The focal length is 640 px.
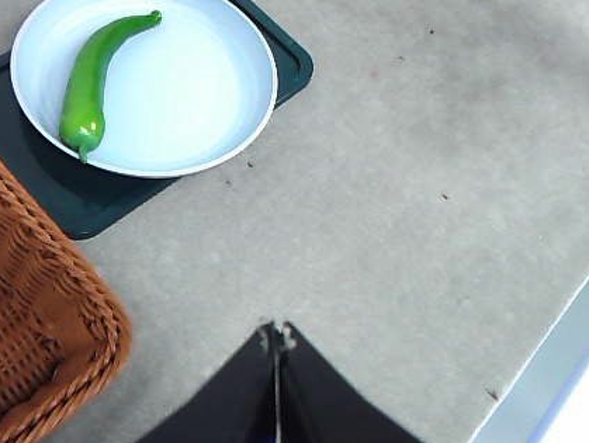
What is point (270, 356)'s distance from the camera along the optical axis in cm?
11.3

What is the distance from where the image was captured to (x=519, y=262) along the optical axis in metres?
0.52

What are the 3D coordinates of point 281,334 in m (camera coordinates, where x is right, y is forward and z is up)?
(-0.002, 0.121, -0.021)

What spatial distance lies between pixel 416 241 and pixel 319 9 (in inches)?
9.56

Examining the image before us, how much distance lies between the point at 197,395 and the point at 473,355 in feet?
1.33

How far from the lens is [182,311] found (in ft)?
1.42

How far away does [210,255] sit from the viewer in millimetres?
456

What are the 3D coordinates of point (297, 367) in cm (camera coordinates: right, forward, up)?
(0.0, 10.8, -2.5)

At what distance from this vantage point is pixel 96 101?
454 millimetres

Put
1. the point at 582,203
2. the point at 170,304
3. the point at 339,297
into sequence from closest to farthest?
the point at 170,304, the point at 339,297, the point at 582,203

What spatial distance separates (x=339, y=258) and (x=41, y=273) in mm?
210

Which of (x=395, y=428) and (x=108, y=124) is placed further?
(x=108, y=124)

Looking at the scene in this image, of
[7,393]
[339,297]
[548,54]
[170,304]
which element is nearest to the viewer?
[7,393]

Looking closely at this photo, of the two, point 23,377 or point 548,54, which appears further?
point 548,54

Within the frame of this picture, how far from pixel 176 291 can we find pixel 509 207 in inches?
11.27

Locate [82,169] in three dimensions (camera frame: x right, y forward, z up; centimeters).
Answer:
(-15.4, 45.8, 3.8)

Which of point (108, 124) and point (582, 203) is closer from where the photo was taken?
point (108, 124)

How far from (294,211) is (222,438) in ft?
1.33

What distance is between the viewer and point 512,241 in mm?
524

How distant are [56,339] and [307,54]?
0.32m

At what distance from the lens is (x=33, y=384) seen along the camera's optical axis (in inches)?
14.92

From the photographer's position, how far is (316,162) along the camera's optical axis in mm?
514

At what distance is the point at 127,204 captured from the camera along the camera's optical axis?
45.5 cm
